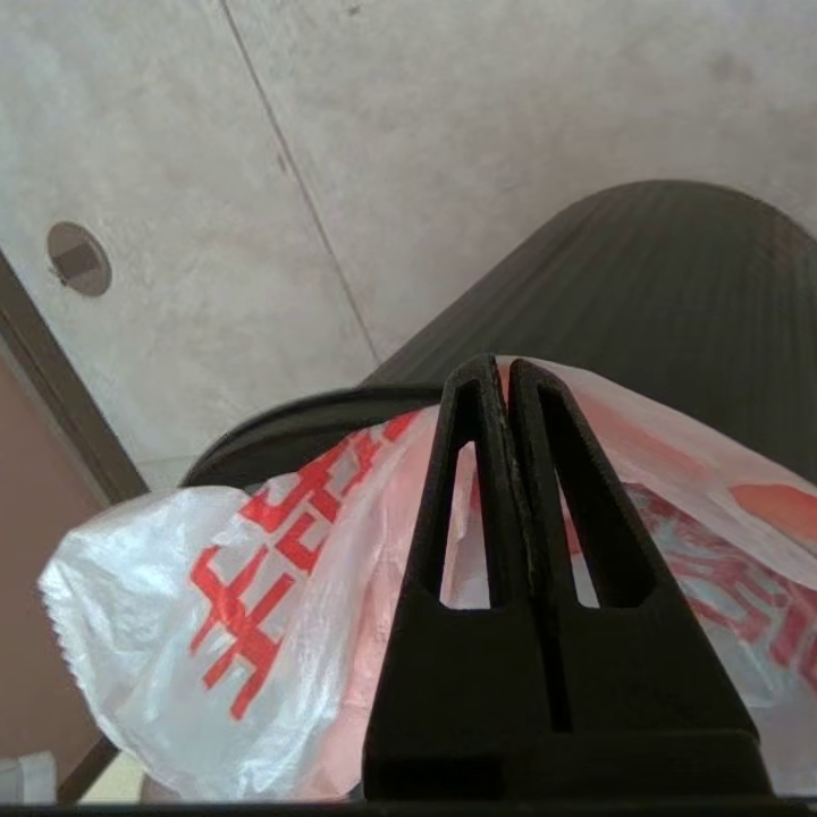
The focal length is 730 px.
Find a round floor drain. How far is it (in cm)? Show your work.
Position in the image: (78, 259)
Edges: (51, 227), (104, 292)
Size in the image = sqrt((104 - 51)^2 + (292 - 227)^2) = 84 px
Real size ≈ 6.2 cm
Distance = focal length * real size / size in the image = 730 * 6.2 / 84 = 53.9 cm
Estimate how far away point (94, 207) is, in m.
0.529
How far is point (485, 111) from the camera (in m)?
0.381
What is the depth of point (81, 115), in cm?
49.6
